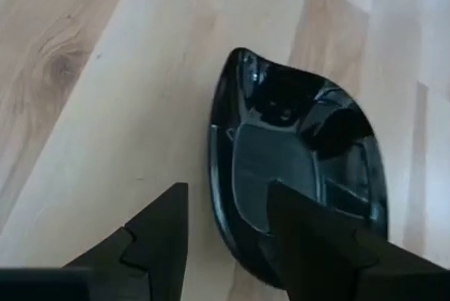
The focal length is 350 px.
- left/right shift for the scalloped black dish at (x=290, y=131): right 0.031 meters
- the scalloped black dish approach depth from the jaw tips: 0.052 meters
